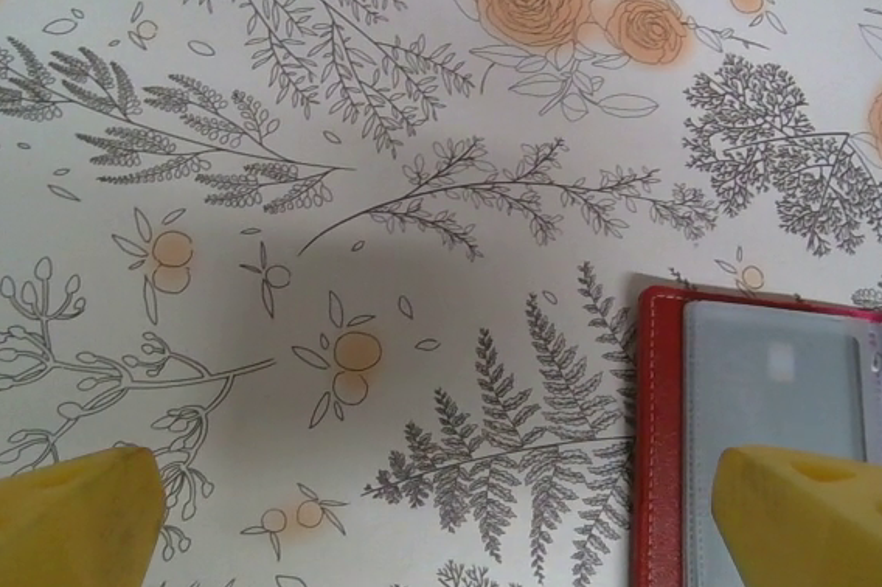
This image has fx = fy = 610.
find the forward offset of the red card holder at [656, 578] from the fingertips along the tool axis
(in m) Looks like 0.038 m.
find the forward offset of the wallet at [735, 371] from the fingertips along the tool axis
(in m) Looks like 0.072 m.
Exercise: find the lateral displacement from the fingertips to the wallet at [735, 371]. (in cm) Probably 8.1 cm to the right.
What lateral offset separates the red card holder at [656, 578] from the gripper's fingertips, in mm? 54 mm to the right.
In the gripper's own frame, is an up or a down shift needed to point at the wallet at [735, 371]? You'd move down.
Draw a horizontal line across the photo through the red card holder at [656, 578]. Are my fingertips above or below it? In the photo, the fingertips are above the red card holder at [656, 578].
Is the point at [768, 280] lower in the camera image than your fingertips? No.
